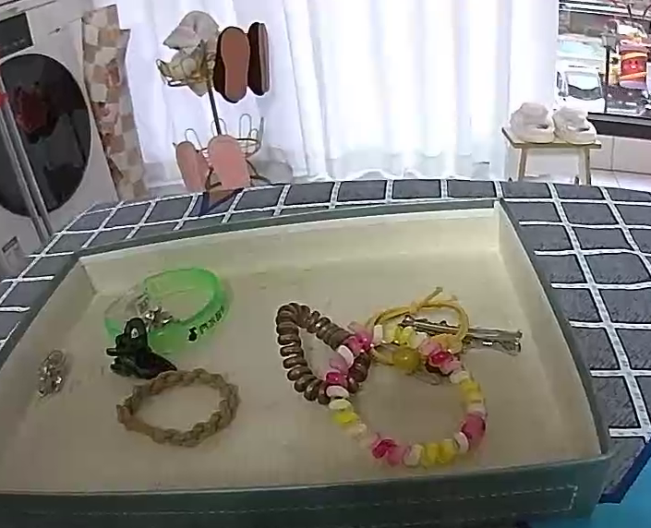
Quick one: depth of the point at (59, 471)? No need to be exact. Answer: 24 cm.
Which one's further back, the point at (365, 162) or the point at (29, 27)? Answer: The point at (365, 162).
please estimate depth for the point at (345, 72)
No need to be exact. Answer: 181 cm.
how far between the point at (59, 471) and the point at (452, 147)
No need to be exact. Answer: 179 cm.
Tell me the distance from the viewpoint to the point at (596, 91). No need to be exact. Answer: 177 cm.
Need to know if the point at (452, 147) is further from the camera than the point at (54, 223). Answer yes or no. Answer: Yes.
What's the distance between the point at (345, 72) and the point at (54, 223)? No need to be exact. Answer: 102 cm.
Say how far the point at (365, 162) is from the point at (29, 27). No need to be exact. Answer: 121 cm.
